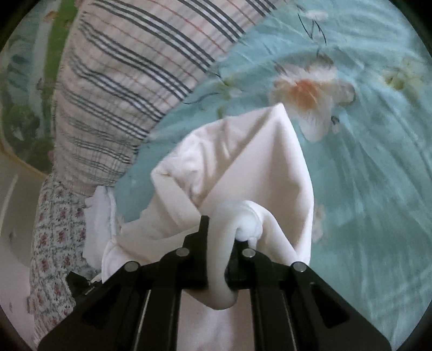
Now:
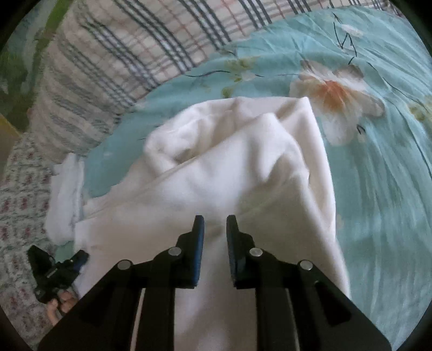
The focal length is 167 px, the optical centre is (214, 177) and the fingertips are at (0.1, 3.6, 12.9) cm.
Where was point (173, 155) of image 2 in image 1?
[182, 177]
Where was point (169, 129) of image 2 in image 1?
[174, 155]
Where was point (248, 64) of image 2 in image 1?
[232, 82]
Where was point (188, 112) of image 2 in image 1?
[189, 137]
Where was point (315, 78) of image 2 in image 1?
[287, 81]
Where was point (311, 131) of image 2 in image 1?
[287, 134]
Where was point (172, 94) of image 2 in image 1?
[178, 121]
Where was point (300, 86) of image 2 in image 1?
[276, 93]
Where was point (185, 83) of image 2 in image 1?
[185, 110]
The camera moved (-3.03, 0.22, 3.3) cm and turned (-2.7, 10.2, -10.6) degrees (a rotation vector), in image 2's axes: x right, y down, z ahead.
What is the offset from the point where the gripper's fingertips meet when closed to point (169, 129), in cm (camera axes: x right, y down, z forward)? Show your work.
Match in image 1: (174, 155)
Lens distortion: too large to triangulate
Depth ~ 17.0 cm
Right of the camera ~ -4.9 cm
Down from the camera ~ -5.2 cm
From the fingertips = (right, down, depth) - fingertips = (-4.9, -5.2, 17.0) - (0.1, 3.6, 12.9) = (-5.0, -8.8, 4.1) cm
Between the fingers? no
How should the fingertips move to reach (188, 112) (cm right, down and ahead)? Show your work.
Match in image 1: (189, 137)
Lens distortion: too large to triangulate
Depth ~ 17.5 cm
Right of the camera ~ -2.9 cm
Down from the camera ~ -7.3 cm
From the fingertips = (right, down, depth) - fingertips = (-2.9, -7.3, 17.5) - (0.1, 3.6, 12.9) = (-3.0, -10.9, 4.6) cm
Between the fingers? no
